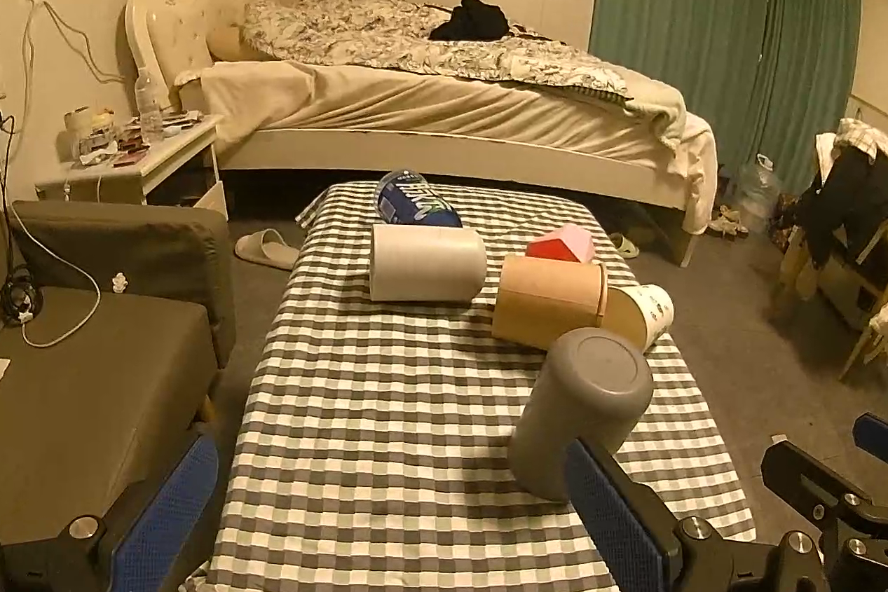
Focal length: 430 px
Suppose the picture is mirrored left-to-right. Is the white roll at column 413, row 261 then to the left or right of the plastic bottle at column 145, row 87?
left

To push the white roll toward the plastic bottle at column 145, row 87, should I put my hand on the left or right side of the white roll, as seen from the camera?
right

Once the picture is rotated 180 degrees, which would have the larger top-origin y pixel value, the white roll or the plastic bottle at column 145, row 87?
the plastic bottle

